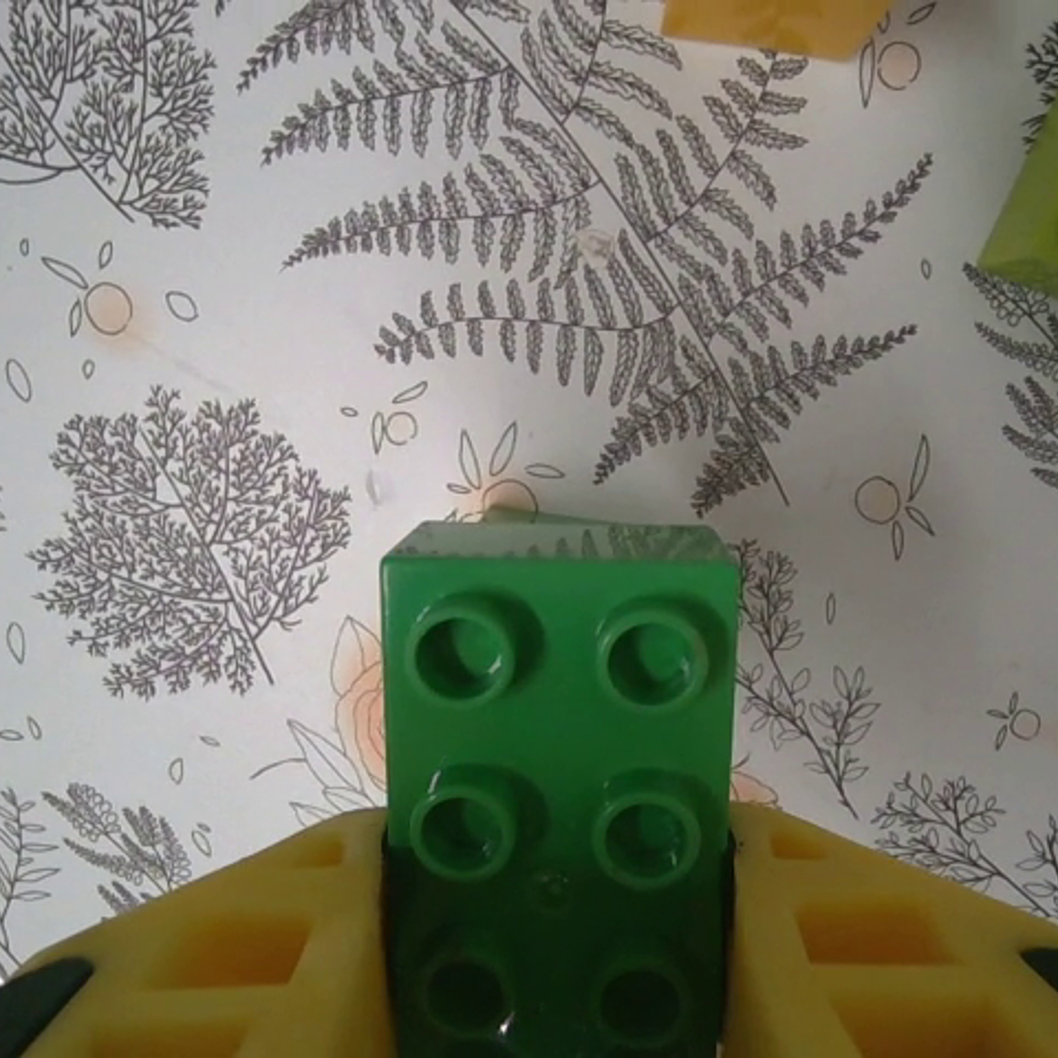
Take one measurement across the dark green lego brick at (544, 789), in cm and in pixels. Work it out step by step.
Actual size ~ 3.2 cm
Edges: (389, 789), (728, 789)
Apparent size = 728 - 389 = 339 px
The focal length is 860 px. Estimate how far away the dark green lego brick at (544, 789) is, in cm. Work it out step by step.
Depth = focal length * actual size / apparent size = 860 * 3.2 / 339 = 8.1 cm
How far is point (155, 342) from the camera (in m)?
0.16
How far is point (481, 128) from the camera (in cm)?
14.8
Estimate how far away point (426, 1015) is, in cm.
8.1
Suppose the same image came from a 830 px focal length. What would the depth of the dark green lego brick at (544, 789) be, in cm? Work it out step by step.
Depth = focal length * actual size / apparent size = 830 * 3.2 / 339 = 7.8 cm
